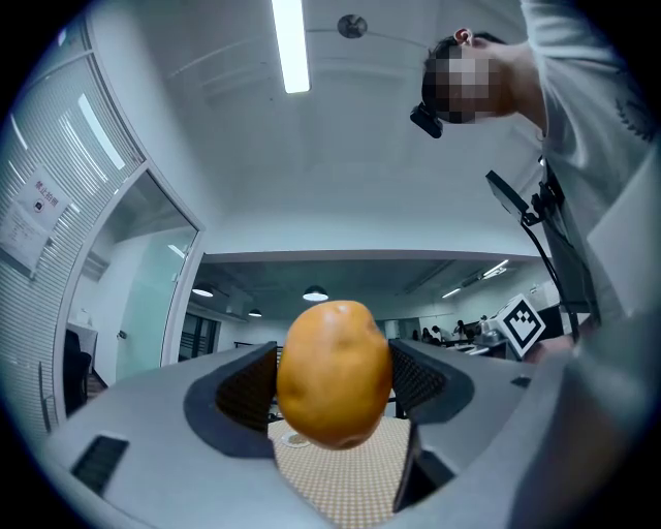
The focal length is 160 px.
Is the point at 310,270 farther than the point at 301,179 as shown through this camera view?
Yes

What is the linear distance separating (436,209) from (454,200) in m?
0.515

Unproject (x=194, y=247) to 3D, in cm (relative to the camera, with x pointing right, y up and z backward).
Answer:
(-149.2, 20.8, -138.5)

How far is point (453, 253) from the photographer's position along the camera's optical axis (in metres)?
1.592

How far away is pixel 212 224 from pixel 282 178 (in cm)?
122.9

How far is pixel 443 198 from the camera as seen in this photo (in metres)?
1.913

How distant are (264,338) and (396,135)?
8.041m

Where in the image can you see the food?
(334, 371)

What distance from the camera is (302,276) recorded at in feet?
17.652

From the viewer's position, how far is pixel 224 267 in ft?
14.773

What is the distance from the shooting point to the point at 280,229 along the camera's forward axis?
1708 millimetres

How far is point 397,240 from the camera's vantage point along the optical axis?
1610mm

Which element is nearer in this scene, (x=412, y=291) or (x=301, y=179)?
(x=301, y=179)

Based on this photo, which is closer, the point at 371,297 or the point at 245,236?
the point at 245,236

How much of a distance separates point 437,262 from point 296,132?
5300 mm

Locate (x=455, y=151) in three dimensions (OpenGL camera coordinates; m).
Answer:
(2.096, 1.924, -1.812)

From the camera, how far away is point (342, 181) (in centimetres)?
206.0

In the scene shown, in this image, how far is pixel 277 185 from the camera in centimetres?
208.1
